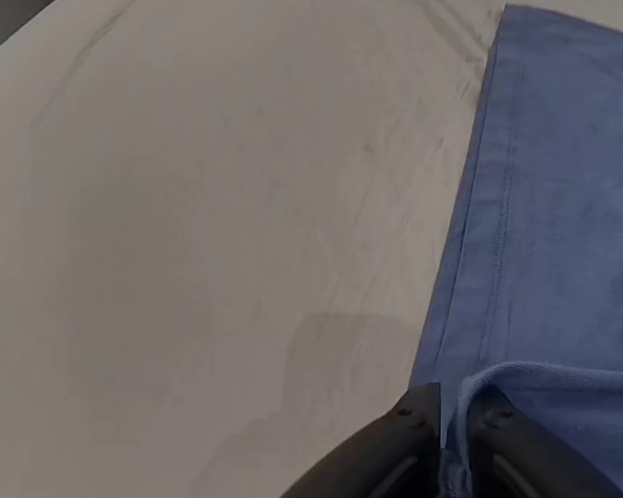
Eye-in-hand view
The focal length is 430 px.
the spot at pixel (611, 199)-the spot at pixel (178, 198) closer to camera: The spot at pixel (611, 199)
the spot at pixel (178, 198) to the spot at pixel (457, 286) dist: 0.159 meters
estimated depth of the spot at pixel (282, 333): 0.186 meters
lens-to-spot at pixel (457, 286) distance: 0.178 meters
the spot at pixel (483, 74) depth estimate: 0.250 meters
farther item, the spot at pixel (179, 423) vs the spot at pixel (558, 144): The spot at pixel (558, 144)
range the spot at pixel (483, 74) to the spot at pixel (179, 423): 0.265 meters
